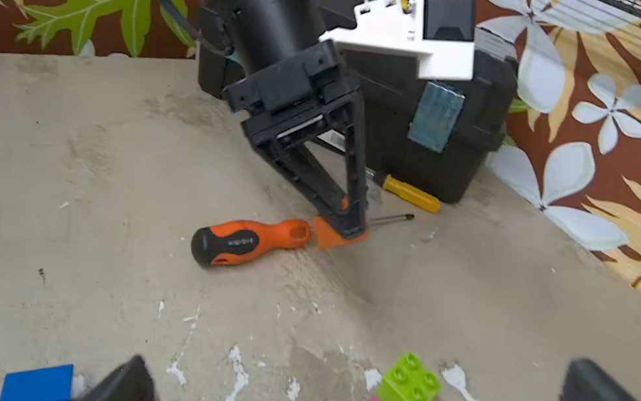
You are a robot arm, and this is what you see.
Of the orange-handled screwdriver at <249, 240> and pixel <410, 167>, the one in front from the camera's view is the orange-handled screwdriver at <249, 240>.
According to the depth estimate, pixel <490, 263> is 50.1 cm from the camera.
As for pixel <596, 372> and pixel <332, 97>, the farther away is pixel <332, 97>.
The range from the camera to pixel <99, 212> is 40.8 cm.
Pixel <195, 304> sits 36.4 cm from the camera.
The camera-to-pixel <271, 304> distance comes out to 38.1 cm.
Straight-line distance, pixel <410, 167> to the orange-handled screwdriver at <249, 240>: 25.0 cm.
